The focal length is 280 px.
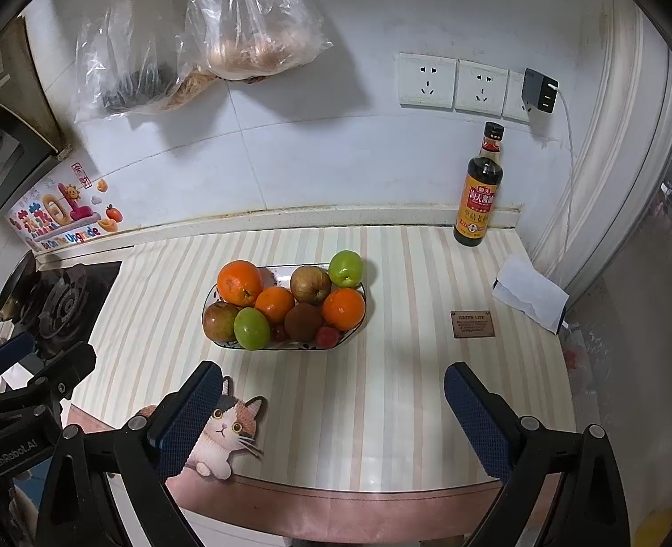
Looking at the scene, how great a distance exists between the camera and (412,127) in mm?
396

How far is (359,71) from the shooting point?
0.326 m

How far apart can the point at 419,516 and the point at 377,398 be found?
184mm

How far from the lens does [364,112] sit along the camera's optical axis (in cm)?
38.3

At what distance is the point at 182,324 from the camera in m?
0.455

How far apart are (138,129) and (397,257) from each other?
1.857ft

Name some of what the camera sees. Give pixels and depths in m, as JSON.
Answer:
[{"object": "soy sauce bottle", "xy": [478, 187], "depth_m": 0.400}, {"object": "folded white paper", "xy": [531, 293], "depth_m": 0.397}, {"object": "wall sockets", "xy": [453, 84], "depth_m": 0.320}, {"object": "brown kiwi", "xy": [304, 322], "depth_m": 0.379}, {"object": "white patterned plate", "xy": [285, 346], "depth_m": 0.390}]

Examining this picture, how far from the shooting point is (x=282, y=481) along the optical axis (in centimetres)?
28.7

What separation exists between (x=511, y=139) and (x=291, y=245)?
472mm

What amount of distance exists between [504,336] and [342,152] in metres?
0.410

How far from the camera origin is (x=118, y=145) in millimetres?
396

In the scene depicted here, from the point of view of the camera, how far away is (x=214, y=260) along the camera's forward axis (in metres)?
0.544

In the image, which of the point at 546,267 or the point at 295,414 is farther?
the point at 546,267

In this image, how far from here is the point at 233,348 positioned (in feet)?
1.373

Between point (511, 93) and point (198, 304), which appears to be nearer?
point (511, 93)

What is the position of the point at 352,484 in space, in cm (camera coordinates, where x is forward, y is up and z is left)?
(28.0, -27.0, -2.2)

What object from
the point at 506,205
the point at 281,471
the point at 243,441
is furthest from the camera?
the point at 506,205

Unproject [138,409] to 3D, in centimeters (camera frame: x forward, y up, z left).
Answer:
(35.1, -23.5, 35.0)
